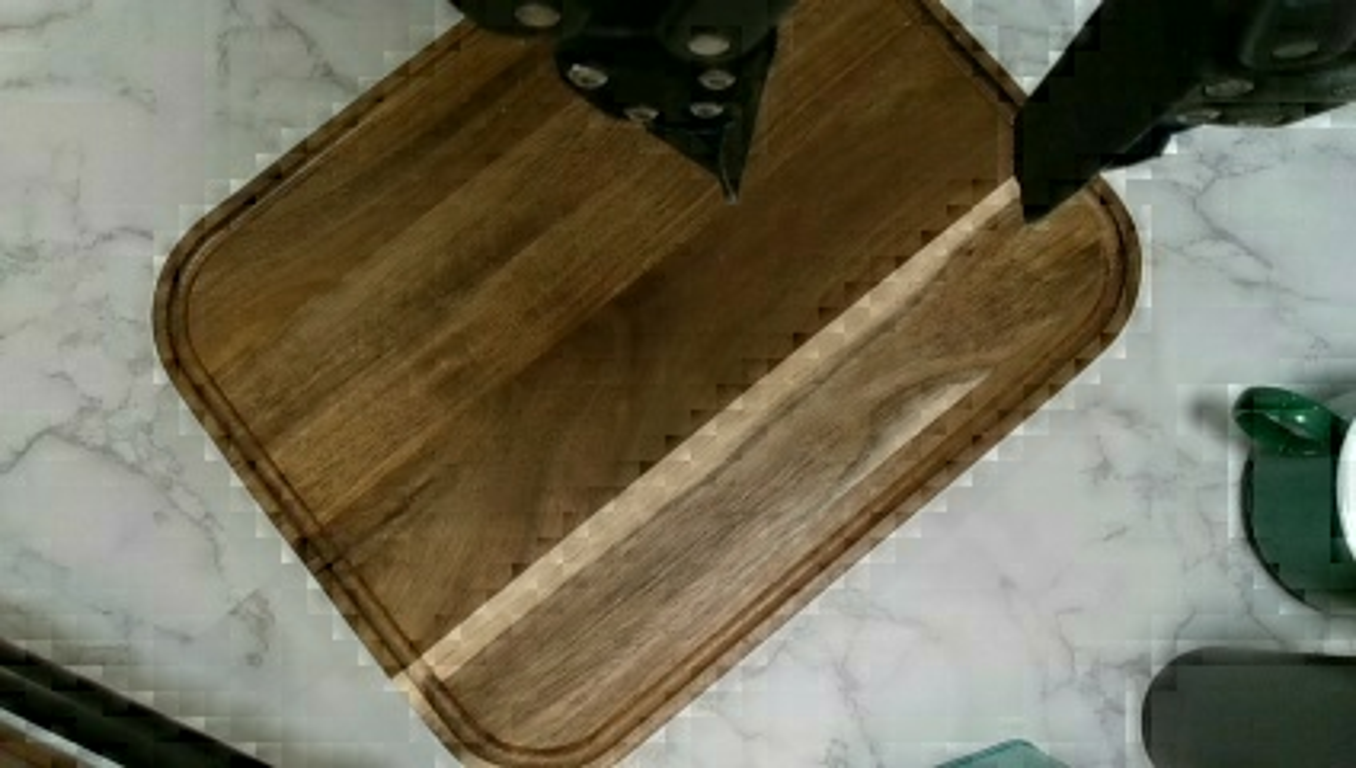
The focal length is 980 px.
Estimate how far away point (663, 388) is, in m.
0.449
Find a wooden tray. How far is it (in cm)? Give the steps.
Pixel: (641, 398)
Endpoints: (311, 568), (973, 38)
Span in pixels = sqrt((973 - 311)^2 + (568 - 38)^2) = 848 px
Actual span ≈ 39.1 cm
Depth = focal length * actual span / span in pixels = 980 * 39.1 / 848 = 45.2 cm
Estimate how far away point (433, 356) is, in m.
0.451
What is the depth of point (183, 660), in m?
0.444
